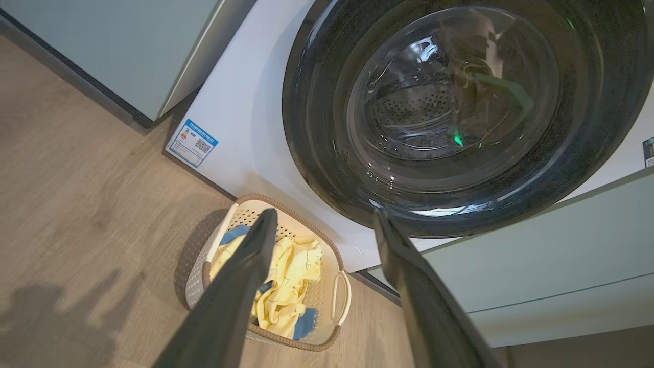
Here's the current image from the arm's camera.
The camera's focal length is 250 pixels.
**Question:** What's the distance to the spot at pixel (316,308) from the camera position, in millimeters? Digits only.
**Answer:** 530

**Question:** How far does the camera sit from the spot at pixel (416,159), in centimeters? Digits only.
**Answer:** 46.3

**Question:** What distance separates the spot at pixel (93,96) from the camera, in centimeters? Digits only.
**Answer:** 51.6

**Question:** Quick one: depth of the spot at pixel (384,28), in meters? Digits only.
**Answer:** 0.313

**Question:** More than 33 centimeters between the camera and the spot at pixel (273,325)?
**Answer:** Yes.

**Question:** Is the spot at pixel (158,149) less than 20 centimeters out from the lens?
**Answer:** No.

